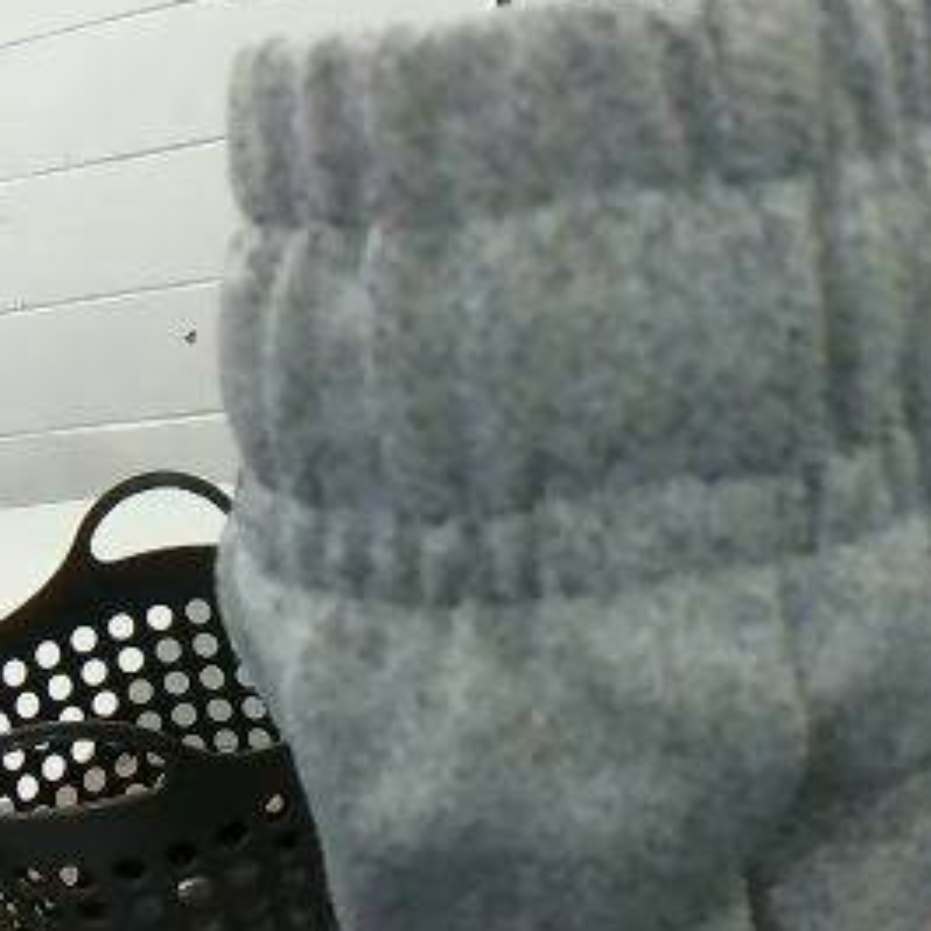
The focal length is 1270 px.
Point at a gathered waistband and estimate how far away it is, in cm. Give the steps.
Location: (635, 281)
Edge pixels: (559, 7), (663, 572)
Size in pixels = √((663 − 559)² + (572 − 7)²) = 574 px
Actual size ≈ 3.4 cm
Depth = focal length × actual size / size in pixels = 1270 × 3.4 / 574 = 7.5 cm
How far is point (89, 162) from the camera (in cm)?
167.8
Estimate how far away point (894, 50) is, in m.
0.068
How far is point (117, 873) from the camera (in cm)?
49.7
